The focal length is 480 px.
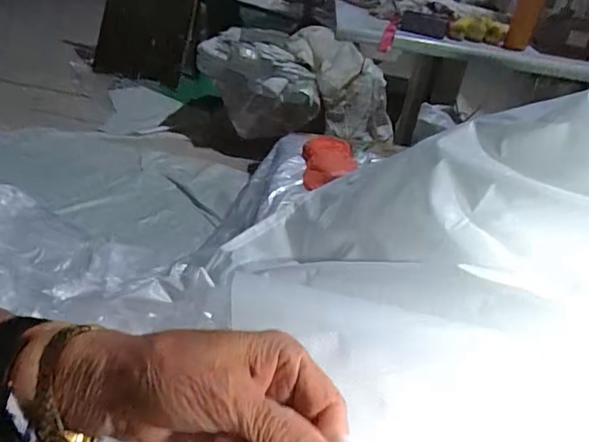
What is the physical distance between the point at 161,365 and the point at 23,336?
92mm

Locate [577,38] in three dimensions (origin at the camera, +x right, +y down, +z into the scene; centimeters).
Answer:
(84.5, -54.7, 138.7)

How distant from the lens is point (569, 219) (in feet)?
1.446

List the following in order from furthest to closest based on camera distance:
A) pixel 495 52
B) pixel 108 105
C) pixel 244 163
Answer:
1. pixel 108 105
2. pixel 244 163
3. pixel 495 52

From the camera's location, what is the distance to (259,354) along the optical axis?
0.227 meters

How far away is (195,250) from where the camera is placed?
1.351 m

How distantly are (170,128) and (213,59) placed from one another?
1.246ft

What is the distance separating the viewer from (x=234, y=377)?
0.214 meters

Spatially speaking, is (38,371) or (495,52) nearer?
(38,371)

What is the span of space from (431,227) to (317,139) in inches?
26.83

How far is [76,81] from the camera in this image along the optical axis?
2.519 meters

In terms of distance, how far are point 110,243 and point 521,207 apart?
118.4 centimetres

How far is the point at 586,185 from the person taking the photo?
444 mm

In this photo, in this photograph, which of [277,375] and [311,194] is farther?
[311,194]

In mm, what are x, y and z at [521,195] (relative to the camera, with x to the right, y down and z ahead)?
(223, -25, 458)

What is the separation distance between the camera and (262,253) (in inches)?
25.40

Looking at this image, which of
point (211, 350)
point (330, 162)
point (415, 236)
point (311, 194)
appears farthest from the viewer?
point (330, 162)

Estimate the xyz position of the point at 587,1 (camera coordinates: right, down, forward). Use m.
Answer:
(0.829, -0.619, 1.310)

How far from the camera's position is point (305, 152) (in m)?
1.142

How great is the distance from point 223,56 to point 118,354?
6.045ft

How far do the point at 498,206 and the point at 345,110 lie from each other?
144.1cm

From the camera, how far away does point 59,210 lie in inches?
59.41

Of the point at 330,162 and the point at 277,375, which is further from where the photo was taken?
the point at 330,162
